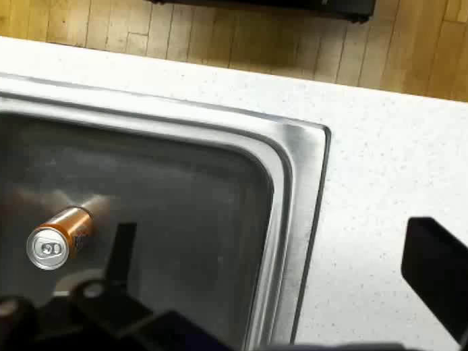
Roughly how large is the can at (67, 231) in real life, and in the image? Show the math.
Physical span: about 10.5 cm
Edges: (31, 260), (90, 214)
Span in the image = sqrt((90 - 31)^2 + (260 - 214)^2) = 75 px
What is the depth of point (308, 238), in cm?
53.0
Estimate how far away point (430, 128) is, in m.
0.509
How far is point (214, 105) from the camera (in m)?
0.525
